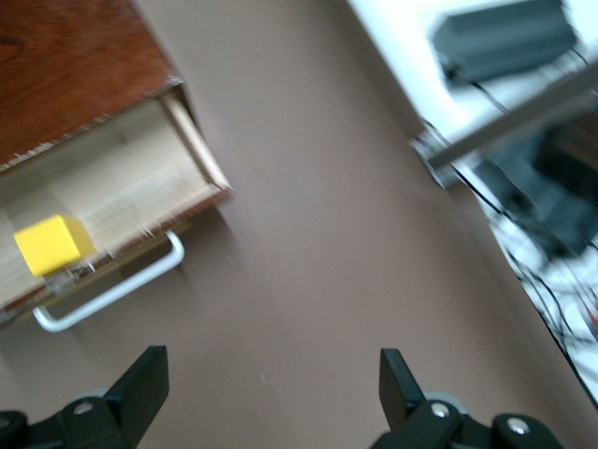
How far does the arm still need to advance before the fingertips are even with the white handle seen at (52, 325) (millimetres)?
209 millimetres ahead.
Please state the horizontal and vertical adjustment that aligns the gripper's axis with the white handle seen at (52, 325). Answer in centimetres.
It's 24.9 centimetres to the left and 6.9 centimetres down.
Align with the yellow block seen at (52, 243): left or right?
Easy: left.
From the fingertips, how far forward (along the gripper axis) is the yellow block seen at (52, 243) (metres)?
0.212 metres ahead.
